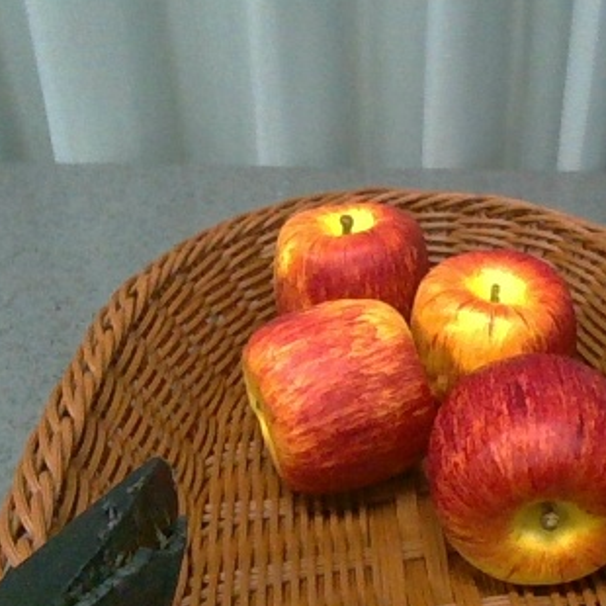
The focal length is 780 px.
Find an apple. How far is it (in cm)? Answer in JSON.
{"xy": [540, 466], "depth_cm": 22.0}
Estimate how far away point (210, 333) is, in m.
0.347
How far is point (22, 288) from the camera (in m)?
0.450
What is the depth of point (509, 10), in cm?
59.8
